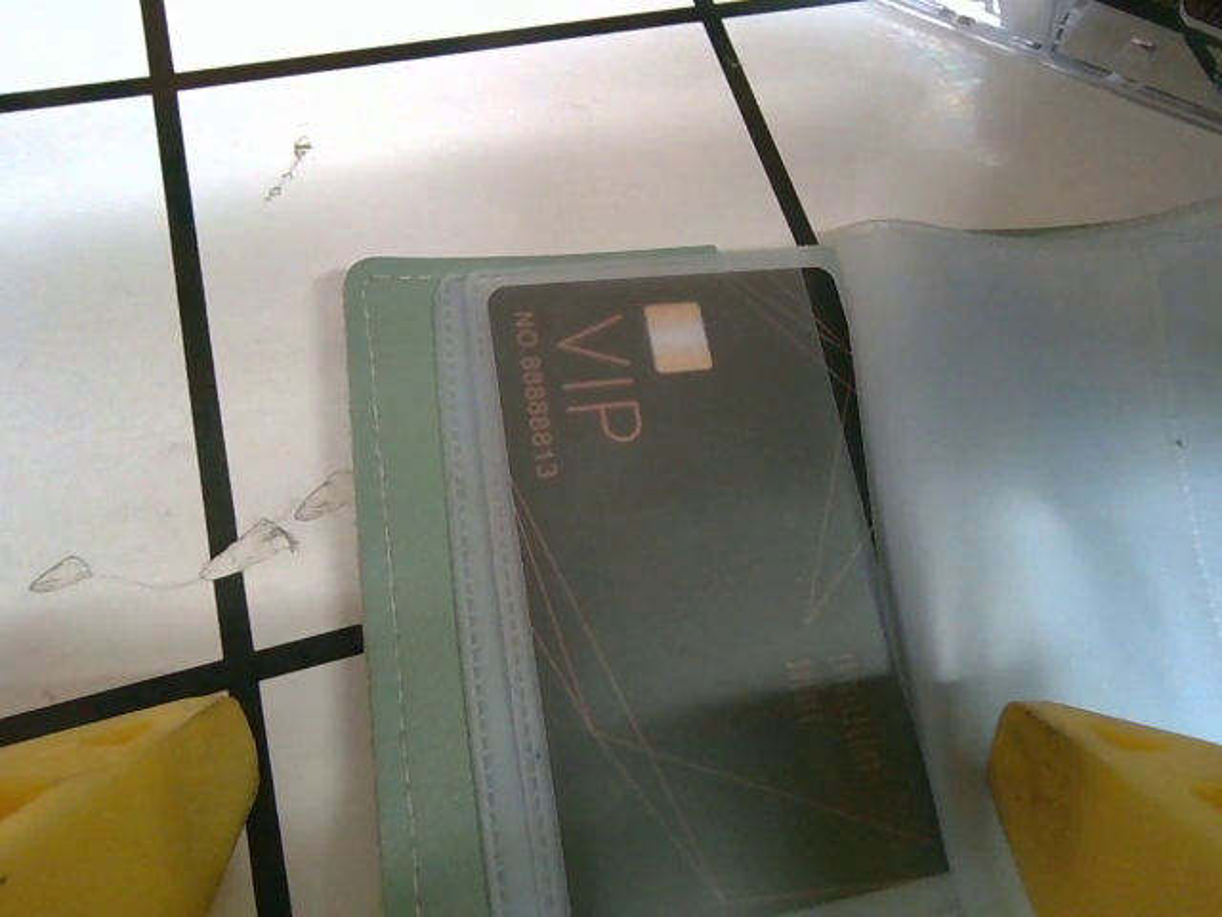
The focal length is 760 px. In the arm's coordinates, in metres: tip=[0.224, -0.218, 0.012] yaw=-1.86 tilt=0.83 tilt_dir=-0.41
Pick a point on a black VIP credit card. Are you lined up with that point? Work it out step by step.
Black VIP credit card: pixel (688, 574)
Spot straight below the gripper: (618, 738)
Gap right in the image ~ 0.010 m
Gap up in the image ~ 0.021 m
Image right, in the arm's axes = (cos(yaw), sin(yaw)) = (cos(-1.86), sin(-1.86)) = (-0.285, -0.958)
Image up, in the arm's axes = (-sin(yaw), cos(yaw)) = (0.958, -0.285)
Move = gap right * image right + gap up * image up = 0.010 * (-0.285, -0.958) + 0.021 * (0.958, -0.285) = (0.017, -0.016) m
New position = tip + move = (0.224, -0.218) + (0.017, -0.016) = (0.241, -0.234) m
Distance to move = sqrt(0.017**2 + (-0.016)**2) = 0.023 m
Lined up (within 0.02 m)? 0.023 >= 0.02, so no
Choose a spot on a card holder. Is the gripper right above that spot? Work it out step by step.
Card holder: pixel (392, 574)
Spot straight below the gripper: (618, 738)
Gap right in the image ~ -0.029 m
Gap up in the image ~ 0.020 m
Image right, in the arm's axes = (cos(yaw), sin(yaw)) = (cos(-1.86), sin(-1.86)) = (-0.285, -0.958)
Image up, in the arm's axes = (-sin(yaw), cos(yaw)) = (0.958, -0.285)
Move = gap right * image right + gap up * image up = -0.029 * (-0.285, -0.958) + 0.020 * (0.958, -0.285) = (0.027, 0.022) m
New position = tip + move = (0.224, -0.218) + (0.027, 0.022) = (0.251, -0.196) m
Distance to move = sqrt(0.027**2 + 0.022**2) = 0.035 m
Lined up (within 0.02 m)? 0.035 >= 0.02, so no
